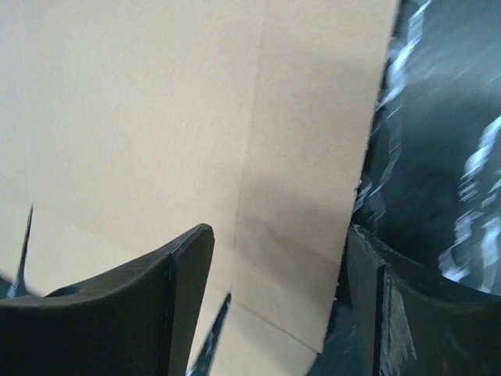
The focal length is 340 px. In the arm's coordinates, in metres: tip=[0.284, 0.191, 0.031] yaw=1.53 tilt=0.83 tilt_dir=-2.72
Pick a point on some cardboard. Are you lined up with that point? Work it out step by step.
Cardboard: at (167, 115)
Going straight down, the gripper lands at: (293, 222)
Error right in the picture ≈ -0.075 m
Error up in the picture ≈ 0.053 m
Picture right, in the arm's axes = (cos(yaw), sin(yaw)) = (cos(1.53), sin(1.53)) = (0.041, 0.999)
Picture up, in the arm's axes = (-sin(yaw), cos(yaw)) = (-0.999, 0.041)
Move = error right × picture right + error up × picture up = -0.075 × (0.041, 0.999) + 0.053 × (-0.999, 0.041) = (-0.056, -0.073) m
Goal = tip + move = (0.284, 0.191) + (-0.056, -0.073) = (0.228, 0.118) m
Length of the move = √((-0.056)² + (-0.073)²) = 0.092 m
Lined up (within 0.02 m)? 0.092 ≥ 0.02, so no
